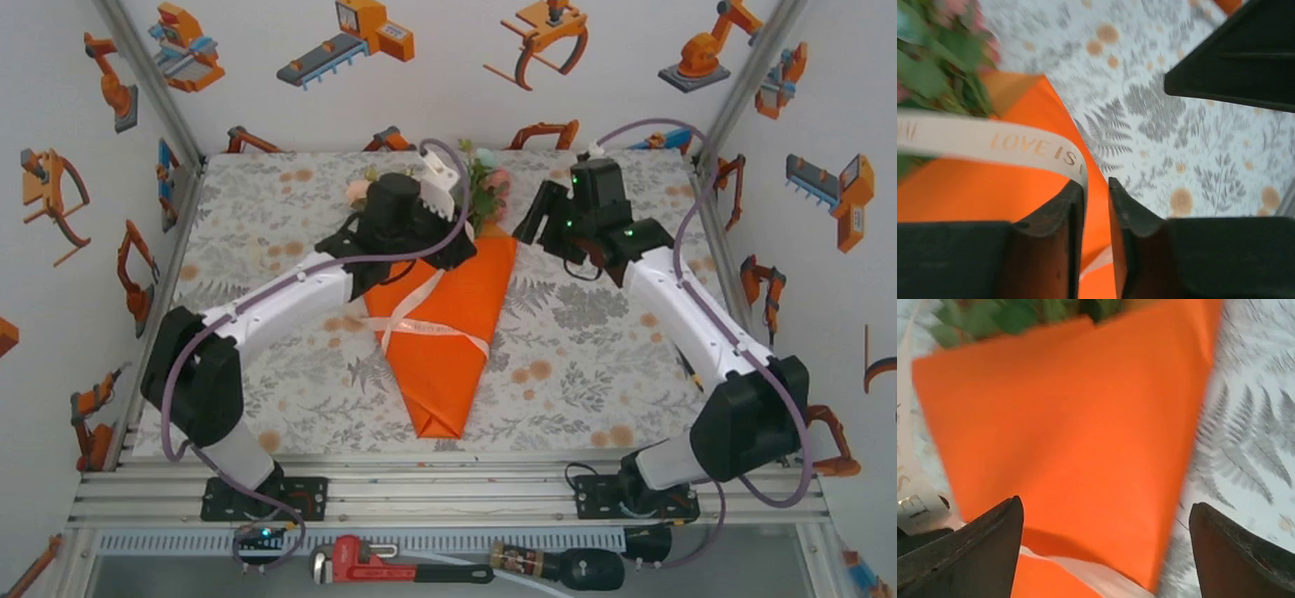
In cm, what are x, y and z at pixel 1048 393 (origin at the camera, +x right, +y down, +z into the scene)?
(-4.1, -4.7, 34.9)

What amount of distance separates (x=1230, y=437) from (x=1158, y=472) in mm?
64

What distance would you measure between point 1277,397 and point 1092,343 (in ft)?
0.485

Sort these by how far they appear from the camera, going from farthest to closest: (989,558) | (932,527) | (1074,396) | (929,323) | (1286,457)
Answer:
(929,323)
(1074,396)
(1286,457)
(932,527)
(989,558)

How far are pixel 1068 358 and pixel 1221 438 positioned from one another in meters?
0.141

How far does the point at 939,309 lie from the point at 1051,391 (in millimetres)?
169

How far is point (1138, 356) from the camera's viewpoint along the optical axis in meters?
0.305

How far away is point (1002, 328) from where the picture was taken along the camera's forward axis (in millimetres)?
354

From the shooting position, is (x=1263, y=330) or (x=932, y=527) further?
(x=1263, y=330)

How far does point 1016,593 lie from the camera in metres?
0.391

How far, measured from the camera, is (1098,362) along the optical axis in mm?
321

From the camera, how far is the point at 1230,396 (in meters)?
0.313

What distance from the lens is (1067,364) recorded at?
33.4 cm

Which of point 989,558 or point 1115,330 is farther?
point 1115,330

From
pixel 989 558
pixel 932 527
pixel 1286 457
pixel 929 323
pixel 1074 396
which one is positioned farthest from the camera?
pixel 929 323

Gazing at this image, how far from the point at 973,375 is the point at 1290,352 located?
0.914ft

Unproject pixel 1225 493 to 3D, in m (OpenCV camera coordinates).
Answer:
(0.106, 0.037, 0.322)

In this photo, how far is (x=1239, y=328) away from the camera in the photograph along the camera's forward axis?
30.5cm

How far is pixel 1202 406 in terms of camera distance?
318mm

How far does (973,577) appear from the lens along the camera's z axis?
9.8 cm

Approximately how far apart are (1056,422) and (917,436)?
0.836 feet

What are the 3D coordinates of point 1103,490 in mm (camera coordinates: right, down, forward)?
(6, 37, 341)

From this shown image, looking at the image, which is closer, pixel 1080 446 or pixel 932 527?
pixel 932 527
